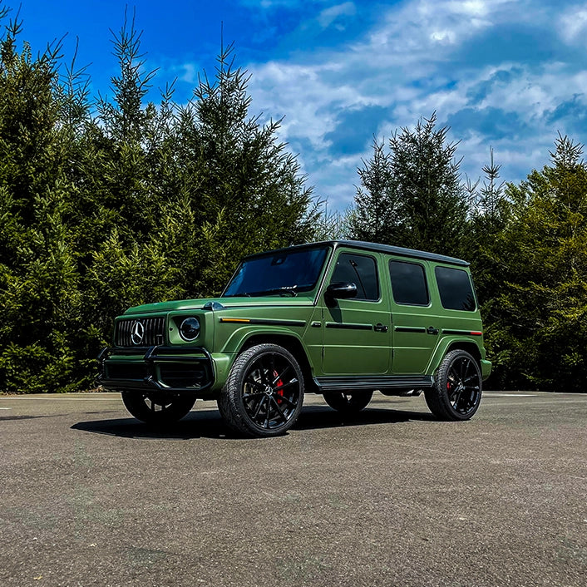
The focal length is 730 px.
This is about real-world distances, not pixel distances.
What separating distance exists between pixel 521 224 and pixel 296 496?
21.8 m

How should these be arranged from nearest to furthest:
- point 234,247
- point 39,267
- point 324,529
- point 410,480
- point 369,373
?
1. point 324,529
2. point 410,480
3. point 369,373
4. point 39,267
5. point 234,247

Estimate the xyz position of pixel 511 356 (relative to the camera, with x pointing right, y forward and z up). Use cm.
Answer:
(688, 2309, -198)

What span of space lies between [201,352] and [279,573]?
4.06 m

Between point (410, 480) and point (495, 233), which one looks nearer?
point (410, 480)

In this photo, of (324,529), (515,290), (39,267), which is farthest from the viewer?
(515,290)

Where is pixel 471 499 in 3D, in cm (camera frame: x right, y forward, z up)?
(108, 443, -125)

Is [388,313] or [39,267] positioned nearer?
[388,313]

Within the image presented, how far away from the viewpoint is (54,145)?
16.3 m

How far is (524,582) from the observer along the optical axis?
2952 millimetres

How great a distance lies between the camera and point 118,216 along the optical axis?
17.7m

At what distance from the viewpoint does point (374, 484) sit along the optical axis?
15.9 feet

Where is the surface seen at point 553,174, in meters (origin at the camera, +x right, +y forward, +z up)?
(8.77, 24.82, 4.03)

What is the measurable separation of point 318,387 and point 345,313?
0.93 meters

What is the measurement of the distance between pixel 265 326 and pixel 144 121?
50.0 feet

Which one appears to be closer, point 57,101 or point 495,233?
point 57,101

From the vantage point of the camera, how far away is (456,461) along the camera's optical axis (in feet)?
19.0

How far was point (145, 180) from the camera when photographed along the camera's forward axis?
1897 centimetres

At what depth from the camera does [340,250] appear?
830cm

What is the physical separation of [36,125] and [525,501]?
15096 mm

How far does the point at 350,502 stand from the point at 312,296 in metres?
3.81

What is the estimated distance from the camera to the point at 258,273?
876 centimetres

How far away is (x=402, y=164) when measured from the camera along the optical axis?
27.3 metres
